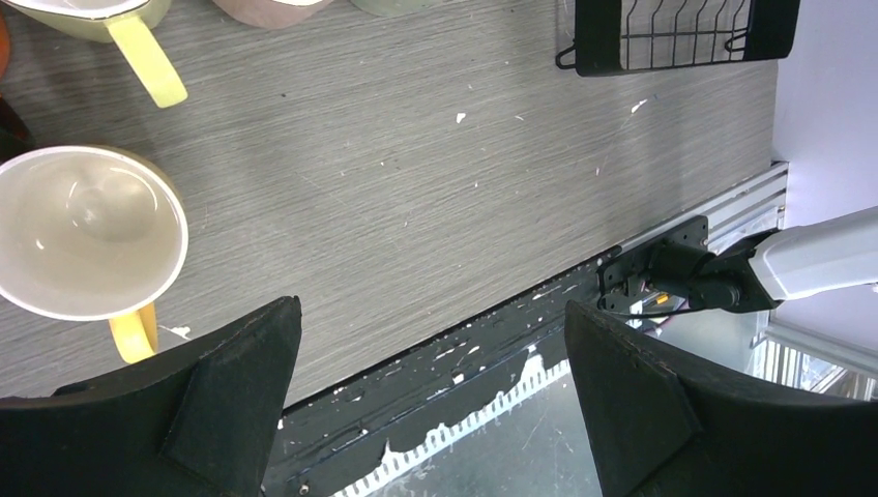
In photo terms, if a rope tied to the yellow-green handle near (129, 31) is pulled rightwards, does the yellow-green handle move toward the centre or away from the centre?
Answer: toward the centre
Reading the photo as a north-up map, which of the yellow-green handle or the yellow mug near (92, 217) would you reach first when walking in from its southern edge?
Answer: the yellow mug
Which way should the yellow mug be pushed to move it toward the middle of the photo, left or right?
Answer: right
